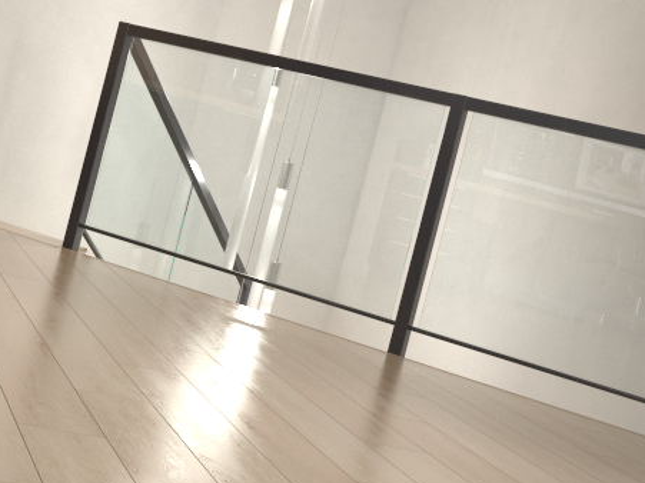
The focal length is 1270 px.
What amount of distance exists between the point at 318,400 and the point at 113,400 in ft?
2.61

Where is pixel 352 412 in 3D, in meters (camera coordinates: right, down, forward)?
(0.08, 0.45, 3.44)

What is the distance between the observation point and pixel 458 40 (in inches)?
298

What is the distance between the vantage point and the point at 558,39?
21.5 ft

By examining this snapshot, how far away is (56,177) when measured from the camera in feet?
22.3

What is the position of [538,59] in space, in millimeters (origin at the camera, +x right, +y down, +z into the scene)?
(1130, -959, 6686)

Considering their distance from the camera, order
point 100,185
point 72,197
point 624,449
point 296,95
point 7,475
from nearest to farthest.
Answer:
point 7,475 < point 624,449 < point 296,95 < point 100,185 < point 72,197

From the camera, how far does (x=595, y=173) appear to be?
15.0 feet

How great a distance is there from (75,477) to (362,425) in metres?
1.25

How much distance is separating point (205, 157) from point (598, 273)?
5.40 feet

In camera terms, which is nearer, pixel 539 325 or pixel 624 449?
pixel 624 449

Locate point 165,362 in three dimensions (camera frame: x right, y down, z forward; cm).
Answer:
(-42, 32, 343)

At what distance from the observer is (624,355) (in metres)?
4.50

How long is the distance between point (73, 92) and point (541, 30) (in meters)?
2.51

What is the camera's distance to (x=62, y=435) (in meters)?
2.41

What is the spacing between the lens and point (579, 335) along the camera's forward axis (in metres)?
4.56

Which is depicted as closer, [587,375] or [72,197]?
[587,375]

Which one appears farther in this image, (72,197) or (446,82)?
(446,82)

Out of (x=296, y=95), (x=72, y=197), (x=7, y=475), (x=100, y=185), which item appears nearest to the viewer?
(x=7, y=475)

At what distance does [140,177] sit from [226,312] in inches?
34.3

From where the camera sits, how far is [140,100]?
531cm

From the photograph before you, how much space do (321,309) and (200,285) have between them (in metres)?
2.01

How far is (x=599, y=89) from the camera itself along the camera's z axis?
6.11 metres
